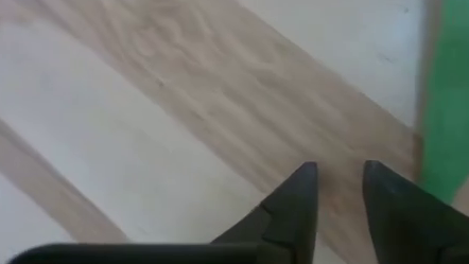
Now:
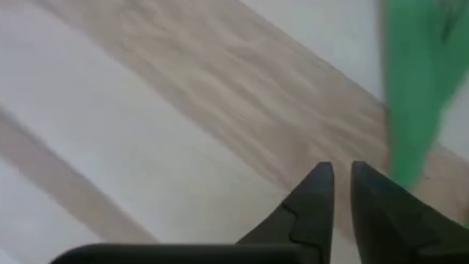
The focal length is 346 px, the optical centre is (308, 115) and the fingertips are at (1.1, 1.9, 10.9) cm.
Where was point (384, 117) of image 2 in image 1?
[416, 148]
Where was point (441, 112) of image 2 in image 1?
out of view
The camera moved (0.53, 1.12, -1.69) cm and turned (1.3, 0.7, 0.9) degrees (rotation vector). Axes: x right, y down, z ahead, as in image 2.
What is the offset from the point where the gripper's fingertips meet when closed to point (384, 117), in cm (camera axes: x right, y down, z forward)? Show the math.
Match in image 1: (416, 148)
Lens distortion: small
With the camera's turn undone = (416, 148) rotated by (-1.3, -0.7, -0.9) degrees = (412, 154)
Shift in y = 154 - 117 = 37 px
Pixels from centre = 154 - 115 = 39 px
Depth = (focal length * move down - pixels from centre * move ahead) / shift = (346 * 1.12 - 39 * (-1.69)) / 37 = (387.52 - (-65.91)) / 37 = 453.43 / 37 = 12.3 cm
Right of the camera = (x - centre x) * depth / focal length = (384 - 308) * 12.3 / 346 = 2.7 cm
Down from the camera = (y - centre y) * depth / focal length = (117 - 115) * 12.3 / 346 = 0.1 cm
From the fingertips = (right, down, depth) - fingertips = (2.7, 0.1, 12.3) - (1.1, 1.9, 10.9) = (1.6, -1.8, 1.4) cm
Between the fingers? no
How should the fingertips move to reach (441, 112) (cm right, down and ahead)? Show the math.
Match in image 1: out of view, so can't triangulate
Depth by eye ~ 11.8 cm
Right of the camera = (x - centre x) * depth / focal length = (441 - 308) * 11.8 / 346 = 4.5 cm
Down from the camera = (y - centre y) * depth / focal length = (112 - 115) * 11.8 / 346 = -0.1 cm
From the fingertips = (right, down, depth) - fingertips = (4.5, -0.1, 11.8) - (1.1, 1.9, 10.9) = (3.4, -2.0, 0.9) cm
Between the fingers? no
